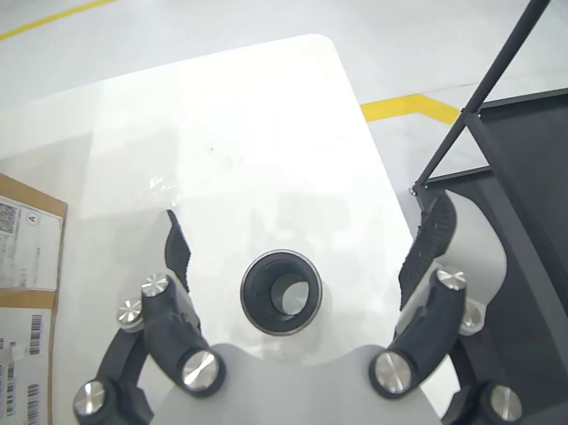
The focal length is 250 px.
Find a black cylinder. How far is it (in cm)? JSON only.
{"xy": [282, 293], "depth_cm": 21.0}
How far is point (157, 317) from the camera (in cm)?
7.1
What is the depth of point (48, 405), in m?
0.186
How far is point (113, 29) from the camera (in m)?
1.425
